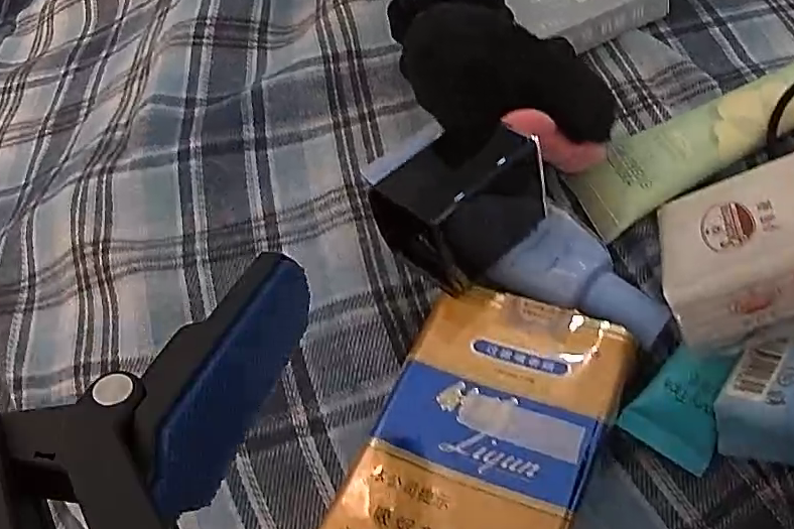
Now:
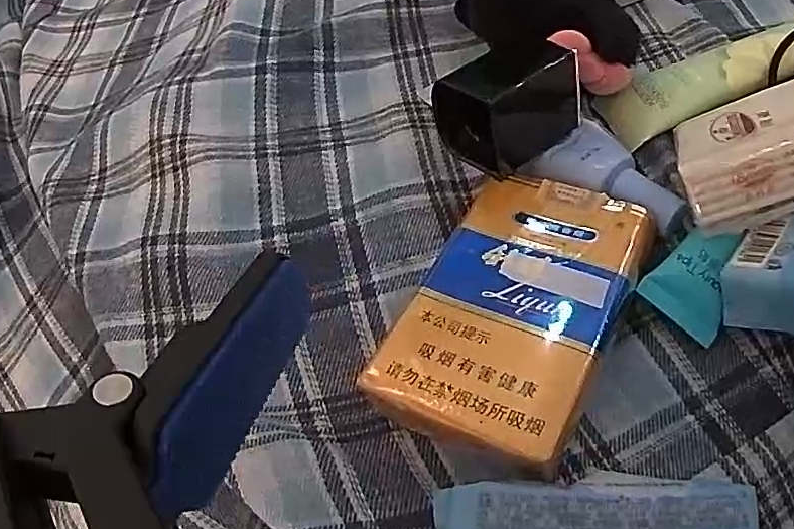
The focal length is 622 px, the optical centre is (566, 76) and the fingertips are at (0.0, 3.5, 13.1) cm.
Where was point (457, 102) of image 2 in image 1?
[397, 213]
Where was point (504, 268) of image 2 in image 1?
[462, 414]
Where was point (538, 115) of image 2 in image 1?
[498, 199]
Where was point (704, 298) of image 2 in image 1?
[696, 426]
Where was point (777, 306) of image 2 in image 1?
[779, 440]
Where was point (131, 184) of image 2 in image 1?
[60, 296]
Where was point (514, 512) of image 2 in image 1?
out of view
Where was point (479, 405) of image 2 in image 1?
out of view
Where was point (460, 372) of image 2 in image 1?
out of view
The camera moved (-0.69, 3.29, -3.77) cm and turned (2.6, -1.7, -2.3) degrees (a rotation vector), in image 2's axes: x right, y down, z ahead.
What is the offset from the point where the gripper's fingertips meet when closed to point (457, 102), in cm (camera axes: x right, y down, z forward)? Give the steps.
Match in image 1: (397, 213)
Lens distortion: small
Without the rotation = (397, 213) rotated by (-2.6, 1.7, 2.3) degrees = (409, 235)
Shift in y = 235 - 102 = 133 px
Pixels from centre = 235 - 76 = 159 px
Depth = (focal length * move down - pixels from centre * move ahead) / shift = (622 * 3.29 - 159 * (-3.77)) / 133 = (2046.38 - (-599.43)) / 133 = 2645.81 / 133 = 19.9 cm
Right of the camera = (x - centre x) * depth / focal length = (457 - 566) * 19.9 / 622 = -3.5 cm
Down from the camera = (y - centre y) * depth / focal length = (102 - 76) * 19.9 / 622 = 0.8 cm
Offset = (right, down, depth) - fingertips = (-3.5, 0.8, 19.9) - (0.0, 3.5, 13.1) = (-3.5, -2.7, 6.8) cm
Between the fingers? no
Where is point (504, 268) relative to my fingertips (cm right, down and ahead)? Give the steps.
Match in image 1: (462, 414)
Lens distortion: too large to triangulate
Depth ~ 16.7 cm
Right of the camera ~ -1.7 cm
Down from the camera ~ 5.4 cm
Offset = (right, down, depth) - fingertips = (-1.7, 5.4, 16.7) - (0.0, 3.5, 13.1) = (-1.7, 1.9, 3.6) cm
Between the fingers? no
